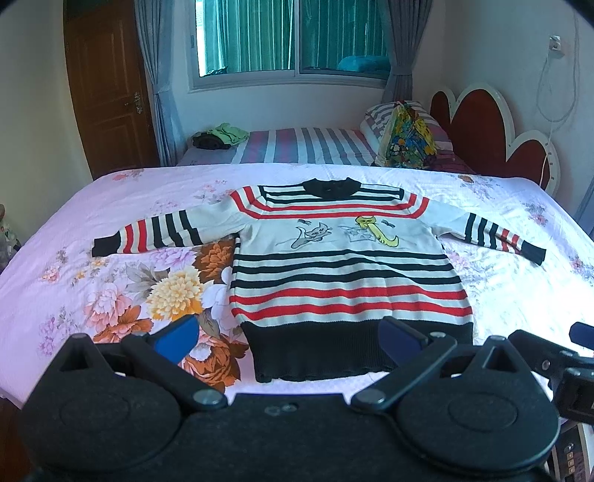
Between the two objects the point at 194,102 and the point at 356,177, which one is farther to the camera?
the point at 194,102

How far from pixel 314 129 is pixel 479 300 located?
6.430 feet

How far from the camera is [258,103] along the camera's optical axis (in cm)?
196.8

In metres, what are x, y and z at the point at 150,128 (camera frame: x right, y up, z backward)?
(-1.198, 1.065, -2.009)

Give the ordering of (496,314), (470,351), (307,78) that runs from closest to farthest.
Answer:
(470,351)
(496,314)
(307,78)

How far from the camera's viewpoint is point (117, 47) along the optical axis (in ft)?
4.863

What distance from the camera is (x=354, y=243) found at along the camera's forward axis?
56.1 cm

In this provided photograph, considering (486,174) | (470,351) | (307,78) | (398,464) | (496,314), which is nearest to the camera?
(398,464)

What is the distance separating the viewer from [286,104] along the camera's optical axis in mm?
1988

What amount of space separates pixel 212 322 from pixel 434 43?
257.1 cm

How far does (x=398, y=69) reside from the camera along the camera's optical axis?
67.98 inches

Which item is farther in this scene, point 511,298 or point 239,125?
point 239,125

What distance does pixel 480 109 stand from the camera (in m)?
1.285

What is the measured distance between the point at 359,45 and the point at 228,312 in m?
2.368

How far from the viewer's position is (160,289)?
0.462m

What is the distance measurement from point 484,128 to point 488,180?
0.829 m

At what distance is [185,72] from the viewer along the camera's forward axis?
1770 millimetres

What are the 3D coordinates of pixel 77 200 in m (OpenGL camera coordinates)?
(-0.706, 0.169, -0.712)

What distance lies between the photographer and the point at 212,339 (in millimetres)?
392

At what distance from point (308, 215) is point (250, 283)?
243mm

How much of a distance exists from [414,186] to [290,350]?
649 millimetres

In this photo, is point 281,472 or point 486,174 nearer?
point 281,472

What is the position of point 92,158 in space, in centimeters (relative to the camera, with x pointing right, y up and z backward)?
(-195.3, 92.9, -211.5)
